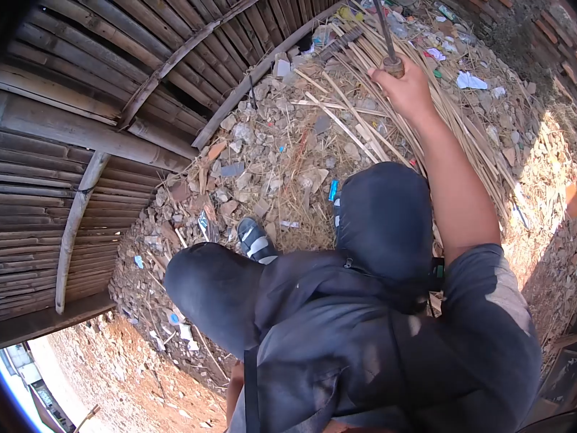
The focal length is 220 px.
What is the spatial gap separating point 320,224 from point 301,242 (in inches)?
3.51

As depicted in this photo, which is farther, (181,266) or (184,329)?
(184,329)

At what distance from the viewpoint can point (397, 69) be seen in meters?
0.243

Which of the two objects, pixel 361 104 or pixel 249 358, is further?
pixel 361 104

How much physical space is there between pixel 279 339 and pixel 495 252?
14.28 inches

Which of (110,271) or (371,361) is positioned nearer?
(371,361)

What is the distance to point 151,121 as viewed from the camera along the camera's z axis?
1.774 ft

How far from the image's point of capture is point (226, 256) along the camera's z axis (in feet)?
1.446

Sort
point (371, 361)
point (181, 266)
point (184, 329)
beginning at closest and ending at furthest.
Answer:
1. point (371, 361)
2. point (181, 266)
3. point (184, 329)

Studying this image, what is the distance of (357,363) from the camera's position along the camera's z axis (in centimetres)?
19.7

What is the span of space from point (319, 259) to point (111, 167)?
74.4 cm

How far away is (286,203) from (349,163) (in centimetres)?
25.8

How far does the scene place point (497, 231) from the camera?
0.224 m

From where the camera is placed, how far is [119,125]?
443 mm

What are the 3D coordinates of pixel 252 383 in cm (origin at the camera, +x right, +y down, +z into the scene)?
(-4.9, 20.8, 21.8)

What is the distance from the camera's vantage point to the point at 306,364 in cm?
24.2

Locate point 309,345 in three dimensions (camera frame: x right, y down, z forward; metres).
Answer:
(0.027, 0.185, 0.280)

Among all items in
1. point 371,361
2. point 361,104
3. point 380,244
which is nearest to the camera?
point 371,361

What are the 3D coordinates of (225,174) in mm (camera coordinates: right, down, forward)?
(-229, -151, 773)

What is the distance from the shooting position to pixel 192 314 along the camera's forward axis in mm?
378

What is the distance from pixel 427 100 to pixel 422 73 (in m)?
0.048

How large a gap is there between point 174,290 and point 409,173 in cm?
48.9

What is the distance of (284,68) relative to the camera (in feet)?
2.359
